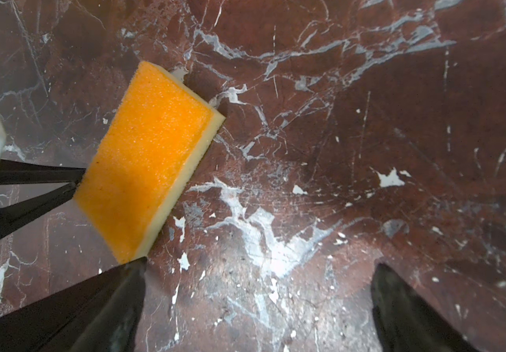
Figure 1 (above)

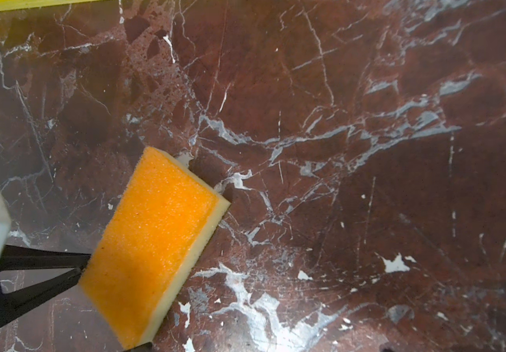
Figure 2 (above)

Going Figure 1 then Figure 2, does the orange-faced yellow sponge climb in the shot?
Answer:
no
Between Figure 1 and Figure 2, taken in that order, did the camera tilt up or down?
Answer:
up
